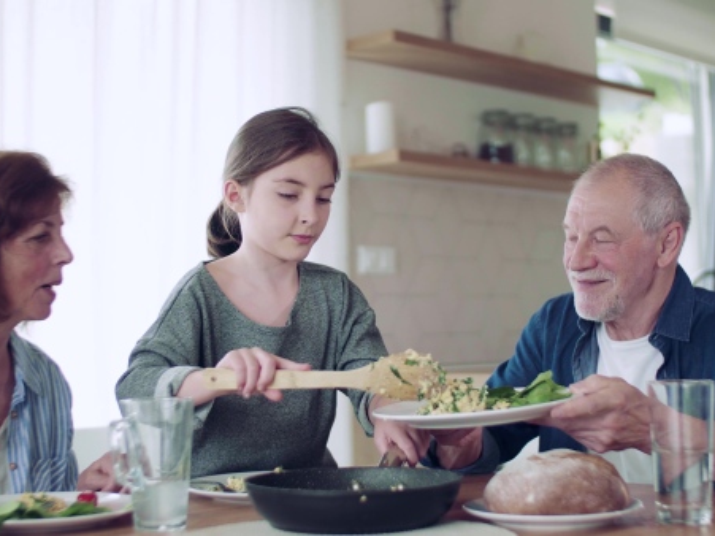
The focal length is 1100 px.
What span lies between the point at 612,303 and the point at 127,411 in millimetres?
1019

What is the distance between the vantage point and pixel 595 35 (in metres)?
4.84

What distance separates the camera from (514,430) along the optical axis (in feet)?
6.59

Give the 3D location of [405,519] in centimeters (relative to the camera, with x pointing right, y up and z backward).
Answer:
(5, -29, -126)

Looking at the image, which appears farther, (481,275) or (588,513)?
(481,275)

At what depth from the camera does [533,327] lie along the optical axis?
2175 mm

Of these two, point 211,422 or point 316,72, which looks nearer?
point 211,422

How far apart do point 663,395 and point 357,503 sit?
396mm

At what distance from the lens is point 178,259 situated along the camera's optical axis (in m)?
3.11

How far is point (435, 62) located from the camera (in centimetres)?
392

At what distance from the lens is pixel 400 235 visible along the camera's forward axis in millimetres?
3914

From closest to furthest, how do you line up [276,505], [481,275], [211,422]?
[276,505]
[211,422]
[481,275]

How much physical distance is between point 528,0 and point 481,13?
0.33 m

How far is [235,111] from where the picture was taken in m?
3.30

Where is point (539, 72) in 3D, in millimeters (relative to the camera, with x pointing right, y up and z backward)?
(696, 747, -4171)

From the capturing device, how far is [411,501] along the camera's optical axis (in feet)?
4.08

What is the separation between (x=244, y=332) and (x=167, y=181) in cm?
121

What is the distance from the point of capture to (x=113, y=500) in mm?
1515

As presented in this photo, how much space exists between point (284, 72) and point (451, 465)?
1.86 metres

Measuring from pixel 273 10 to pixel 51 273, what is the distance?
176 cm

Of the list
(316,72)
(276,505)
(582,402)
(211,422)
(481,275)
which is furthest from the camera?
(481,275)

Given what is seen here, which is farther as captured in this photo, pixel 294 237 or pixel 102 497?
pixel 294 237

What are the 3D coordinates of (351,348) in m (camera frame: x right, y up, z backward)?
(-0.01, -0.15, -2.11)
